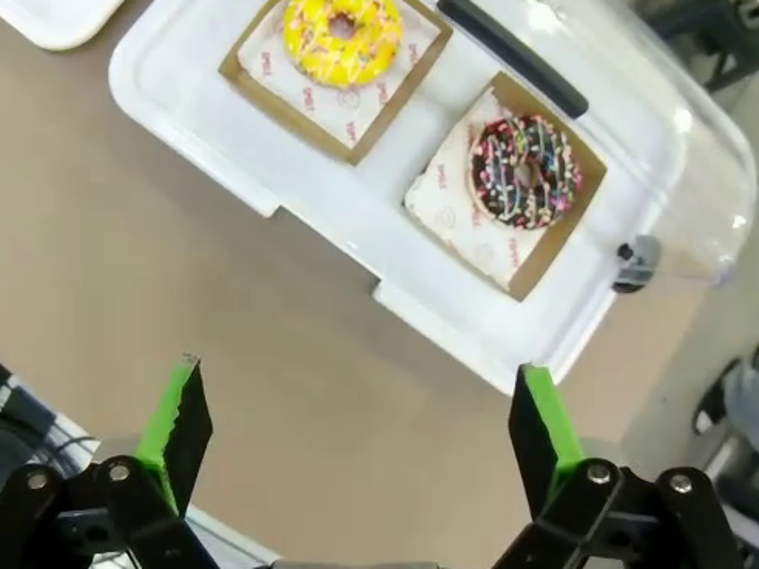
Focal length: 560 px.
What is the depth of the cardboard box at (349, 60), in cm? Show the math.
True size ≈ 13.5 cm
Endpoints: (268, 3), (406, 101)
Size in the image = √((406 - 268)² + (101 - 3)²) = 169 px
Distance = focal length × true size / size in the image = 560 × 13.5 / 169 = 44.7 cm
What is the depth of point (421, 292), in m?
0.447
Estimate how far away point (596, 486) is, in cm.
8.3
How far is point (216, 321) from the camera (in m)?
0.438
